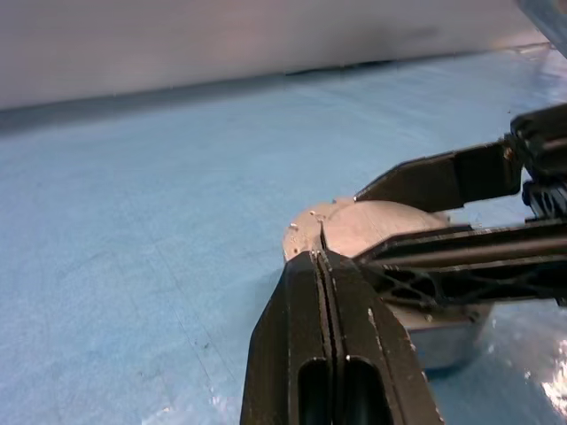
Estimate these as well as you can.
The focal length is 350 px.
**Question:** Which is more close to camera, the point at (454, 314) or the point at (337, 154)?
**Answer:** The point at (454, 314)

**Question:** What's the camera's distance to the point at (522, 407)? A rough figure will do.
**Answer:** 5 inches

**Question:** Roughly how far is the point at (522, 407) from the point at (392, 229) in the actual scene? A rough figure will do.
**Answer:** 3 inches

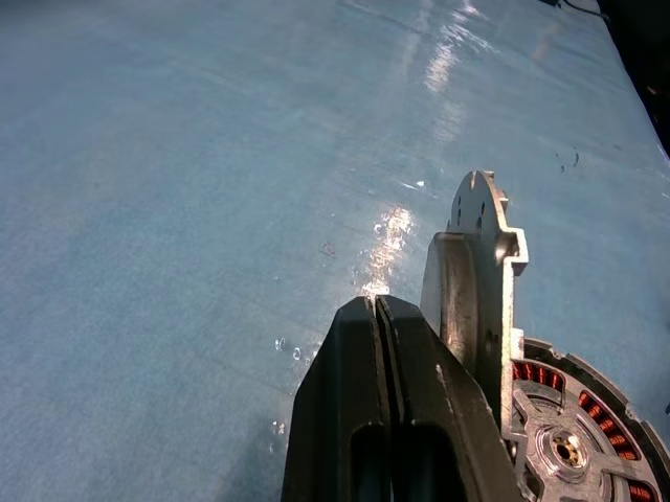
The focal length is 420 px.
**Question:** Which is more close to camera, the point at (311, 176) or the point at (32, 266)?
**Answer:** The point at (32, 266)

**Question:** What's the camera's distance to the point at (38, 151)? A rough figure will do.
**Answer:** 9 inches

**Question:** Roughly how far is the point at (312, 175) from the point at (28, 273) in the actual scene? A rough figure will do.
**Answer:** 6 inches

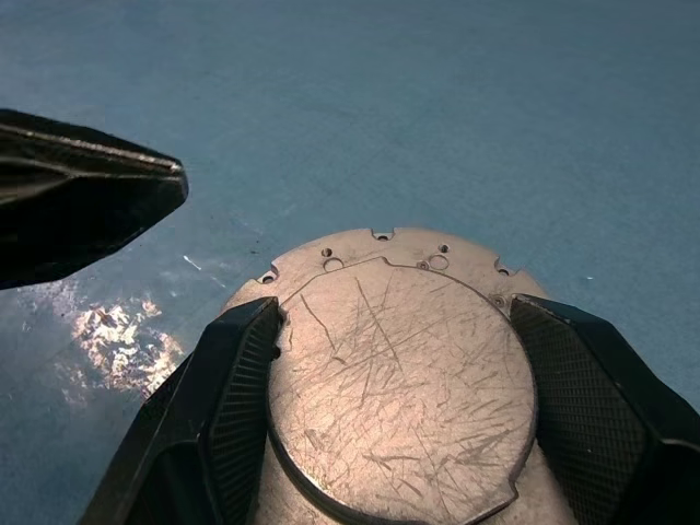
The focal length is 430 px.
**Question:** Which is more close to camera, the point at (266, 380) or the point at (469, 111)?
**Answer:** The point at (266, 380)

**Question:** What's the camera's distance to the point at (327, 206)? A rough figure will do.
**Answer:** 7 inches

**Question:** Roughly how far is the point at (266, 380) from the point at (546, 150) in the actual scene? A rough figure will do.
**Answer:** 7 inches

